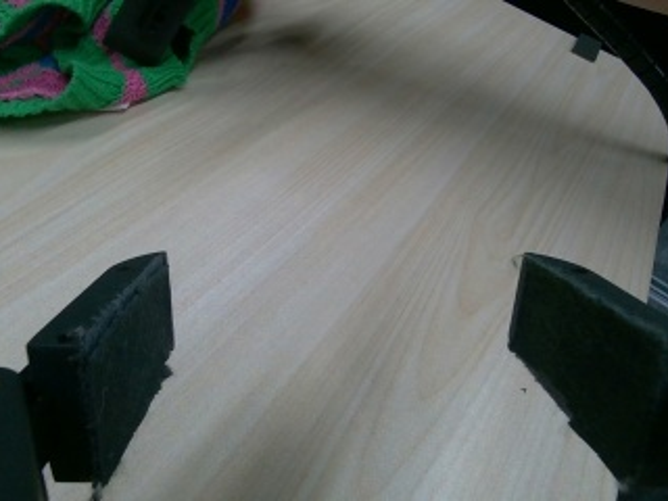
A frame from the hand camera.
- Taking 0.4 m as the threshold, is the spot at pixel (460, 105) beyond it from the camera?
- No
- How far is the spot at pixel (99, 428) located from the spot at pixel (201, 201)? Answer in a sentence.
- The actual distance between the spot at pixel (99, 428) and the spot at pixel (201, 201) is close to 13.0 cm.
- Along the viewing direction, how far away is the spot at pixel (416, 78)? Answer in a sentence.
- The distance between the lens and the spot at pixel (416, 78) is 29.4 cm.
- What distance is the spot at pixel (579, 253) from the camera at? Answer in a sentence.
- Relative to the camera, the spot at pixel (579, 253) sits at a depth of 22.9 cm.
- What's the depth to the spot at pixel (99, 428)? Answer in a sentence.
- In camera coordinates, the spot at pixel (99, 428) has a depth of 6.3 cm.
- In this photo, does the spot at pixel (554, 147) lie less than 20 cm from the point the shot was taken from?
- No
